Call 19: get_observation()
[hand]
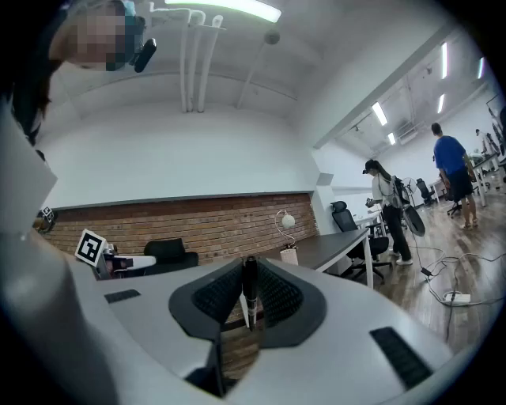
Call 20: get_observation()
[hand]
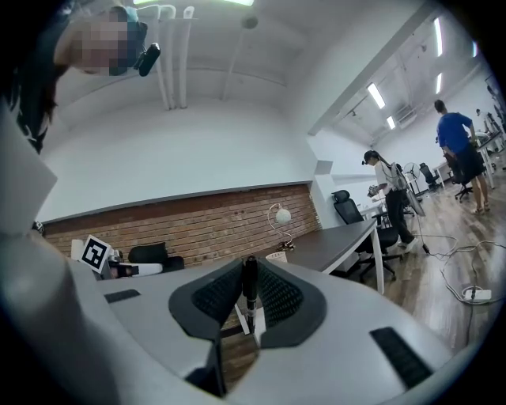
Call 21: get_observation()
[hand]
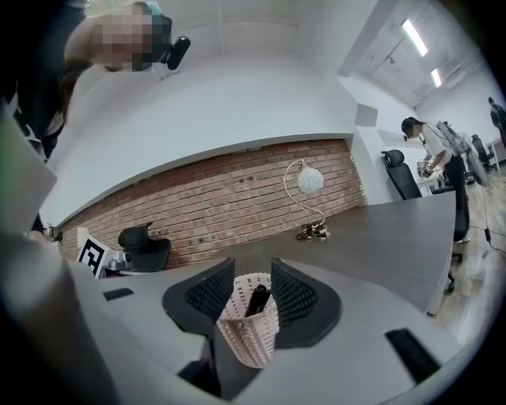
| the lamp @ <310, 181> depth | 0.55m |
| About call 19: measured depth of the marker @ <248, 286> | 0.10m |
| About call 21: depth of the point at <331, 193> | 0.91m |
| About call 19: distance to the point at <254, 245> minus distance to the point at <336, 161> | -1.21m |
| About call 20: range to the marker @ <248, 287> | 0.10m |
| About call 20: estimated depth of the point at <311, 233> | 1.30m |
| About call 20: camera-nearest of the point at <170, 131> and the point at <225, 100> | The point at <170, 131> |
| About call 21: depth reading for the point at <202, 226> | 0.82m |
